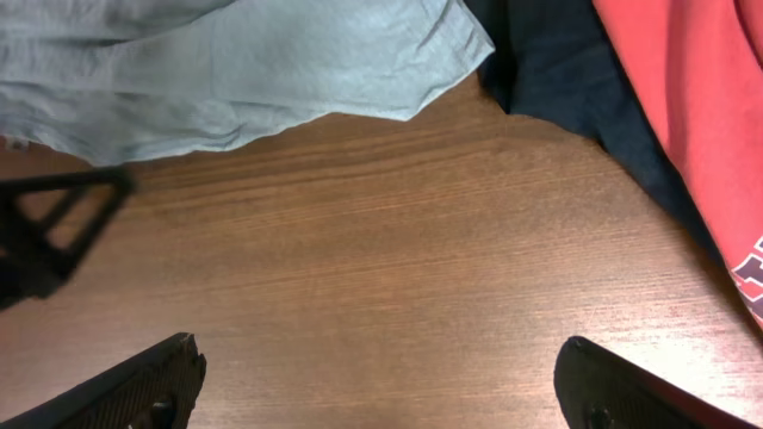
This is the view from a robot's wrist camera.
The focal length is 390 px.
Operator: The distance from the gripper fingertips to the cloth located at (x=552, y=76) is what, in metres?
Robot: about 0.224 m
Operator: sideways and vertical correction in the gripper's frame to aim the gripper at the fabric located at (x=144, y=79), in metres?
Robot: left: 0.199 m; up: 0.040 m
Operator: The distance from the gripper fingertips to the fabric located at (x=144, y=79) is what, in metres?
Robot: about 0.336 m
